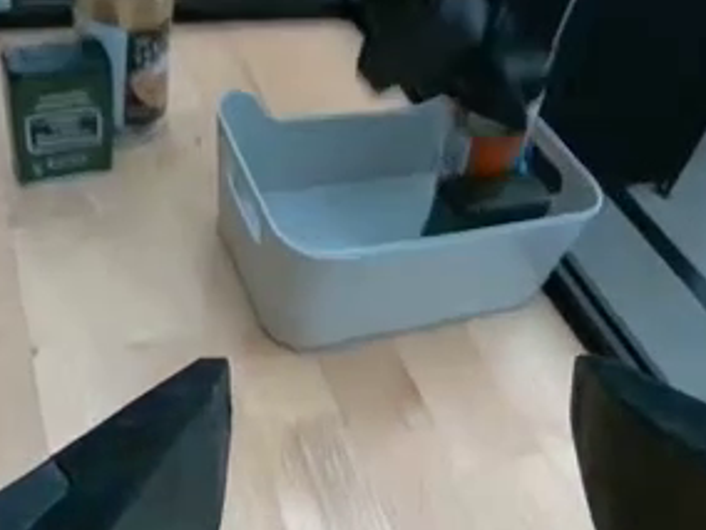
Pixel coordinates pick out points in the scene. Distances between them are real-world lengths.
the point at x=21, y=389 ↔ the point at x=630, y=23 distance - 1543 mm
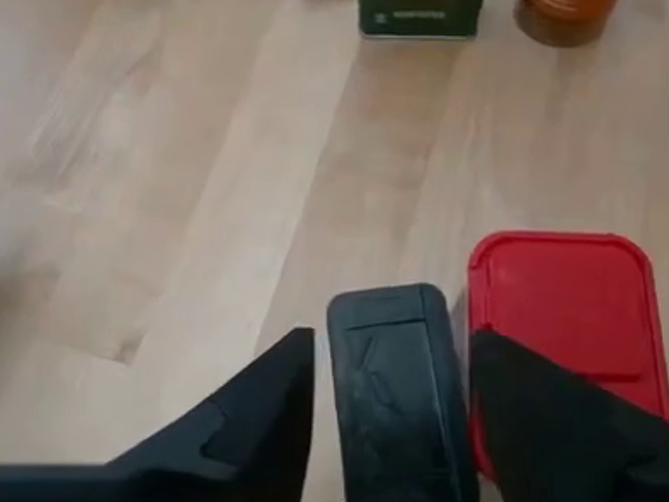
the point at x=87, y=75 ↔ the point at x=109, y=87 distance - 15 mm
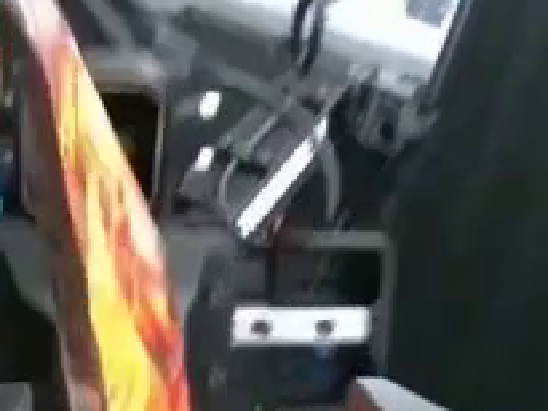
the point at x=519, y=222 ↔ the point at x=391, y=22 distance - 2769 mm
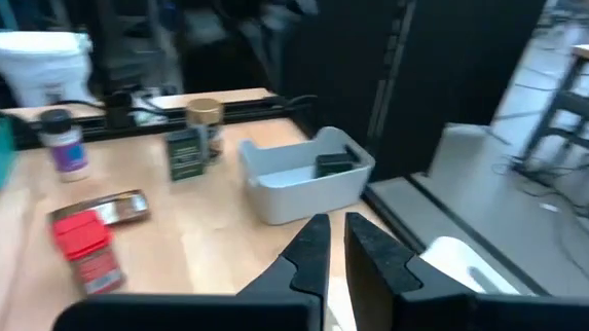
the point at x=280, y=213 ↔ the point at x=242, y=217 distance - 67 mm
